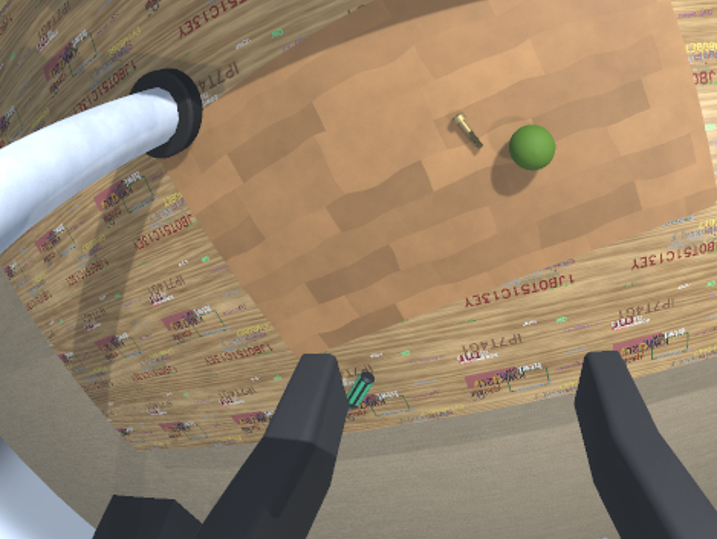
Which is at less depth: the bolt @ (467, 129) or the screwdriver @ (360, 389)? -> The bolt
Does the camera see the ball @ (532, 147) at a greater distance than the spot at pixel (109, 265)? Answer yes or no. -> No
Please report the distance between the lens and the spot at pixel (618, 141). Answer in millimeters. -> Around 329 mm
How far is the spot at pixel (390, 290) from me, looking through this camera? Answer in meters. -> Around 0.458 m
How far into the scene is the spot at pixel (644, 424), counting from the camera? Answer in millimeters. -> Around 70 mm
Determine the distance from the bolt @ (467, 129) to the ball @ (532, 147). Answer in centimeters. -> Around 6.1 cm
